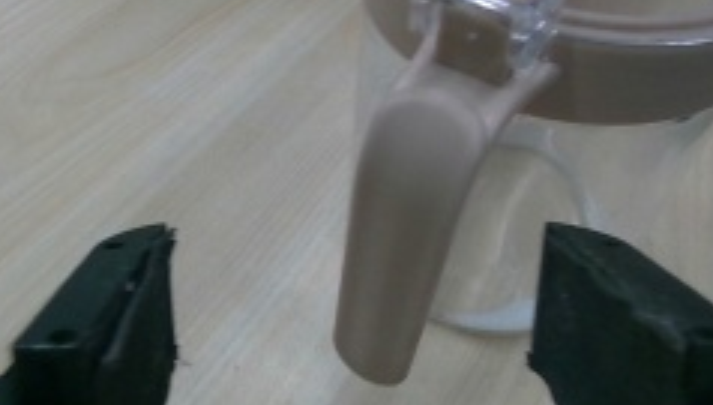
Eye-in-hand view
What depth would a depth sensor at the camera report for pixel (307,34)?
Answer:
261mm or so.
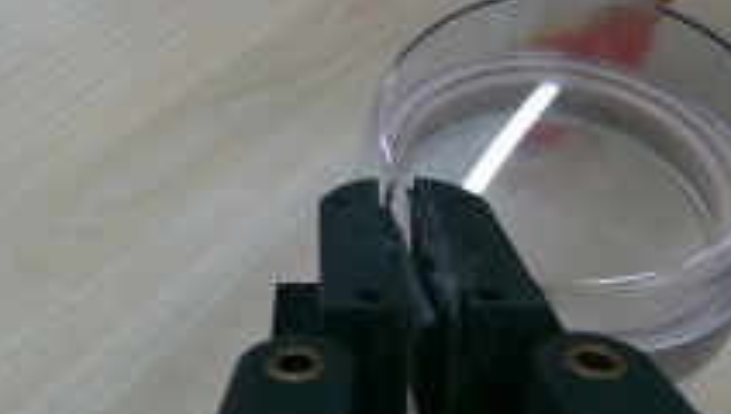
What depth would a depth sensor at the camera report for pixel (591,25)?
Answer:
175mm or so.
